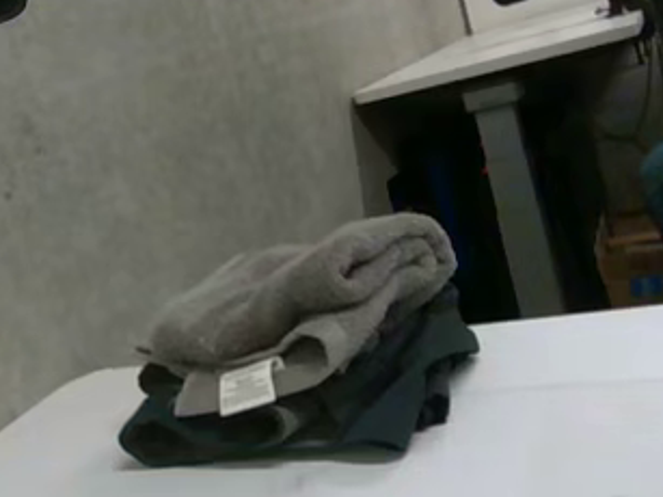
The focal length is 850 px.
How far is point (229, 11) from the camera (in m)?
1.380
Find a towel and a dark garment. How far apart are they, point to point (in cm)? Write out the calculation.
Towel: pixel (303, 307), depth ~ 58.0 cm
Dark garment: pixel (389, 396), depth ~ 57.1 cm
Offset in the image plane ~ 8.3 cm
Depth offset = 58.0 - 57.1 = 0.9 cm
Distance = sqrt(offset in the image plane**2 + depth offset**2) = sqrt(8.3**2 + 0.9**2) = 8.3 cm
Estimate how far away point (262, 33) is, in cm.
146.9
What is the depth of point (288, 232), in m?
1.435
